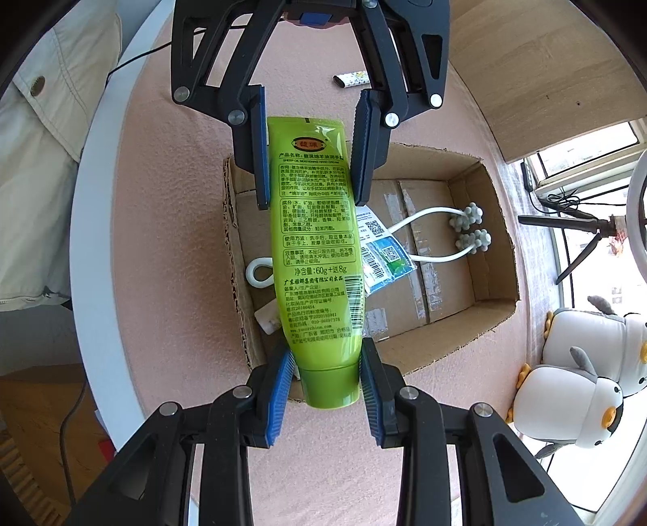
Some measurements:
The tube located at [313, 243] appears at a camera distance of 4 inches.
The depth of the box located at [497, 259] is 9 inches.
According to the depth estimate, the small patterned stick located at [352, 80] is 9 inches from the camera.
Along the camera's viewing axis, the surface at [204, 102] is 3 inches out.
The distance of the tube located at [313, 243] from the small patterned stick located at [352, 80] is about 11 inches.
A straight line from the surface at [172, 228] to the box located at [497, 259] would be 13 inches long.
